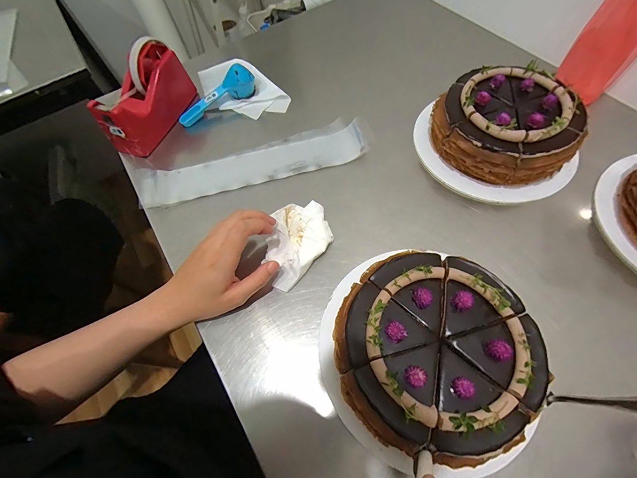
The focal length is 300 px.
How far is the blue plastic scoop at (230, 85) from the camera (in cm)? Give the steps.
Edges: (185, 127), (246, 67)
True span ≈ 14.1 cm
Apparent span = √((246 - 185)² + (127 - 67)²) = 86 px
Depth = focal length · true span / apparent span = 300 · 14.1 / 86 = 49.2 cm
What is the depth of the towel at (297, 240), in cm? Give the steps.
Edges: (288, 204), (288, 291)
True span ≈ 10.4 cm
Apparent span = 291 - 204 = 87 px
Depth = focal length · true span / apparent span = 300 · 10.4 / 87 = 35.9 cm
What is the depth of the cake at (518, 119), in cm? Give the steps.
Edges: (430, 125), (587, 125)
True span ≈ 20.8 cm
Apparent span = 587 - 430 = 157 px
Depth = focal length · true span / apparent span = 300 · 20.8 / 157 = 39.7 cm
